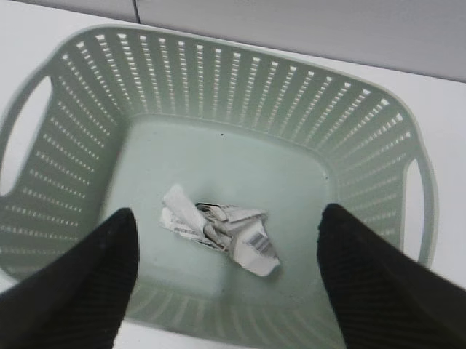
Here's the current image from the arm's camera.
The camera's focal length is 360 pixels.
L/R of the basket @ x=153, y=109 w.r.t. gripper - Left
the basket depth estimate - 25.4 cm
